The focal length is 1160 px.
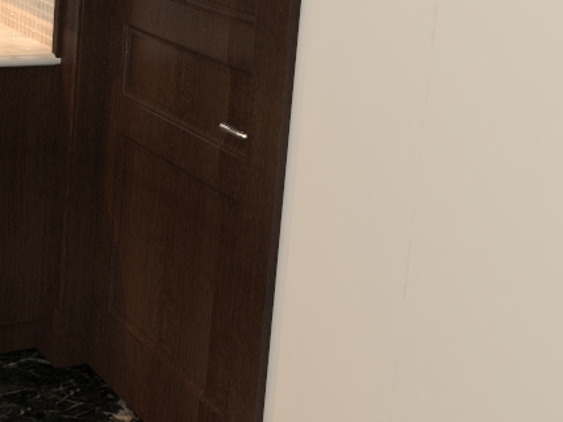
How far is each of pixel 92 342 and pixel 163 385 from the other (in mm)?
431

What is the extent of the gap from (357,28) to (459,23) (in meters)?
0.27

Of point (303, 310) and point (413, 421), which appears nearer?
point (413, 421)

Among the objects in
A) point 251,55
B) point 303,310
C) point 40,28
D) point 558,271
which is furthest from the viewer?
point 40,28

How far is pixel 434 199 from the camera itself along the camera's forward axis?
6.65ft

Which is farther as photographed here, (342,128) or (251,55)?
(251,55)

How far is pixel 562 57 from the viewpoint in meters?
1.76

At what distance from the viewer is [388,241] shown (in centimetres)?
215

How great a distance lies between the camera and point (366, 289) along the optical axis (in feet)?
7.27

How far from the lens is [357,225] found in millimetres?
2217

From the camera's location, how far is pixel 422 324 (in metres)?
2.09

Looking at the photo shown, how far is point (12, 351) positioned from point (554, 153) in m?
2.16

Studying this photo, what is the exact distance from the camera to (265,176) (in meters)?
2.44

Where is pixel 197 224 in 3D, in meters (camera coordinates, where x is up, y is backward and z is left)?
(-0.03, -2.89, 0.21)

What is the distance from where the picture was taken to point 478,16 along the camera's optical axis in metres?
1.89

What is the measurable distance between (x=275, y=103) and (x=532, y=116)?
0.66m

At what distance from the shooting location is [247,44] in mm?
2593

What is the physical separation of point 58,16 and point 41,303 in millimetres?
869

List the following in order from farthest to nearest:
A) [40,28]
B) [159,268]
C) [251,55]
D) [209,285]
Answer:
[40,28]
[159,268]
[209,285]
[251,55]

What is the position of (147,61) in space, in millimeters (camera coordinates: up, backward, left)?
(391, -3029, 349)

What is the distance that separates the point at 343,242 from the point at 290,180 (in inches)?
7.9

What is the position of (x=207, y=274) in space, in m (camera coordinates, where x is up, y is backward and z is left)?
(-0.15, -2.88, 0.18)

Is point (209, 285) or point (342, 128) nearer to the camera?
point (342, 128)
